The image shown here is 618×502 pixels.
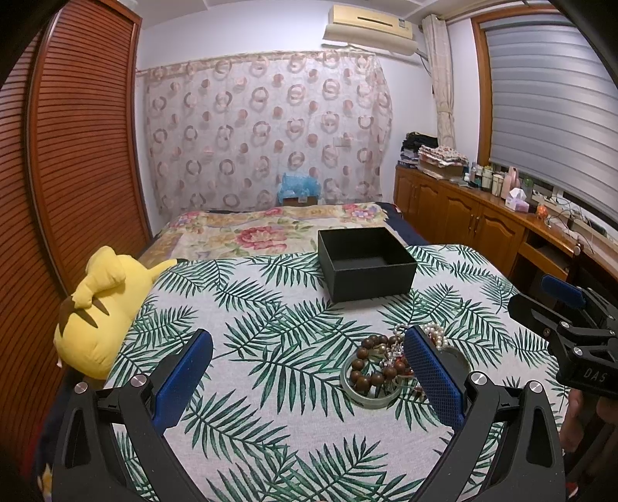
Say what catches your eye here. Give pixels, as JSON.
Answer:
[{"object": "yellow plush toy", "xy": [97, 309]}, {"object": "slatted wardrobe", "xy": [77, 155]}]

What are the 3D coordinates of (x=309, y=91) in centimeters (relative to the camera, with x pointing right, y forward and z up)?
(1.0, 170.4, 151.6)

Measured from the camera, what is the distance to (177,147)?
1732mm

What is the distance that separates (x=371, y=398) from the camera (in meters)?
0.206

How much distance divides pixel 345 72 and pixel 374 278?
2.198m

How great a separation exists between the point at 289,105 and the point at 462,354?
2.160 m

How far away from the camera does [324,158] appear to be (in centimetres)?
204.8

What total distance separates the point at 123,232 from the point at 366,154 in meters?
2.046

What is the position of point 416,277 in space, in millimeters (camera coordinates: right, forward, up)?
(191, 389, -25)

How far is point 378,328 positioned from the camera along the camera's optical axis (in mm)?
294

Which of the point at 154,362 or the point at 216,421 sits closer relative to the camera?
the point at 216,421

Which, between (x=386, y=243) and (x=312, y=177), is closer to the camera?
(x=386, y=243)

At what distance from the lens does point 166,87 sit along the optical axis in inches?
55.67

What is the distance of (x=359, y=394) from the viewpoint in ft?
0.697

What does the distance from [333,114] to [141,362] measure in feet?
7.281

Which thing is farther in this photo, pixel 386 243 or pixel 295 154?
pixel 295 154

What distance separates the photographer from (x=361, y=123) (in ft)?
6.163

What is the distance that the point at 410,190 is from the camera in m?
1.993
